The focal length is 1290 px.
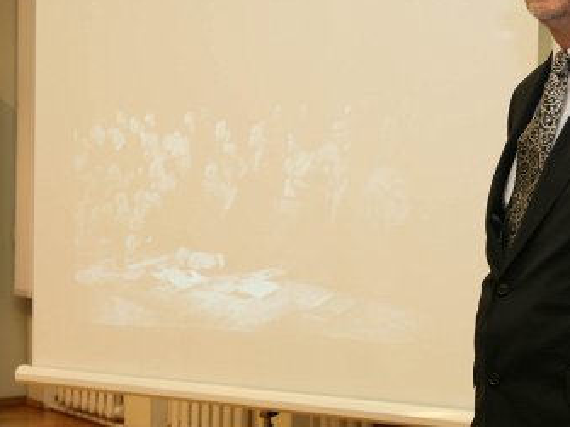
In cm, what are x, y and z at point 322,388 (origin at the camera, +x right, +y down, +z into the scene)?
(10, 47, 346)

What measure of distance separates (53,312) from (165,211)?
1.63 ft

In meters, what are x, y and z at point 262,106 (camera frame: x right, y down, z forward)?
(-0.06, -0.29, 3.56)

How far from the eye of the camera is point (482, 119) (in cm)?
324

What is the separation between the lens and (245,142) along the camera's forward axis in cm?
359

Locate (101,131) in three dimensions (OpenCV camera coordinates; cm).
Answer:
(-53, -24, 379)

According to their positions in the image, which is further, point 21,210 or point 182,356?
point 21,210

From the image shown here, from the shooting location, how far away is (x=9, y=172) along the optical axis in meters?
8.60

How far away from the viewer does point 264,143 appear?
3.56 meters

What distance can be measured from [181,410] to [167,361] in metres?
3.26

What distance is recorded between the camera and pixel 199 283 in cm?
366

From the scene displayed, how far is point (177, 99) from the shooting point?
3.68m

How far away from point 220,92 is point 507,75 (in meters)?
0.85

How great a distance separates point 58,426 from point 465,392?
16.4ft

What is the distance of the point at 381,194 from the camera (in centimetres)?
340

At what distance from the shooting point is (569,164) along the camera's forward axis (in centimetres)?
193

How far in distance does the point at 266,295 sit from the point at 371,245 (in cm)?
35

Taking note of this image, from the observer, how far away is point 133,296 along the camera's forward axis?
12.3 ft

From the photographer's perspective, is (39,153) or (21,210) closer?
(39,153)

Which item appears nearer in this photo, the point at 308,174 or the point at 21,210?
the point at 308,174

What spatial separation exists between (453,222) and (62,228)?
1224 mm
